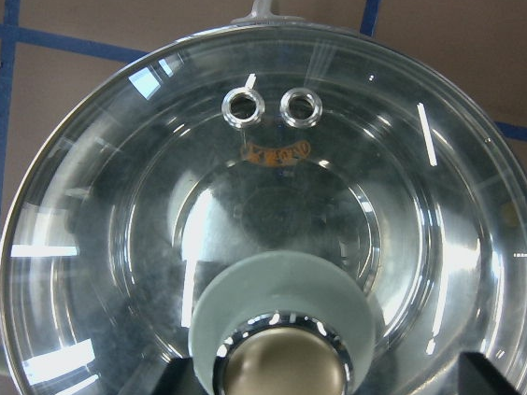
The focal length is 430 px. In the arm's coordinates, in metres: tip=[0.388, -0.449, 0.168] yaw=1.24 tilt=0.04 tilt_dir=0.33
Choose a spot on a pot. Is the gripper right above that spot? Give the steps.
Pot: at (364, 249)
Where the gripper would land: (323, 362)
Error right in the picture ≈ 0.033 m
Error up in the picture ≈ 0.021 m
Picture right, in the arm's axes = (cos(yaw), sin(yaw)) = (cos(1.24), sin(1.24)) = (0.325, 0.946)
Picture up, in the arm's axes = (-sin(yaw), cos(yaw)) = (-0.946, 0.325)
Move = error right × picture right + error up × picture up = 0.033 × (0.325, 0.946) + 0.021 × (-0.946, 0.325) = (-0.009, 0.038) m
Goal = tip + move = (0.388, -0.449) + (-0.009, 0.038) = (0.379, -0.411) m
Length of the move = √((-0.009)² + 0.038²) = 0.039 m
Lined up (within 0.02 m)? 0.039 ≥ 0.02, so no
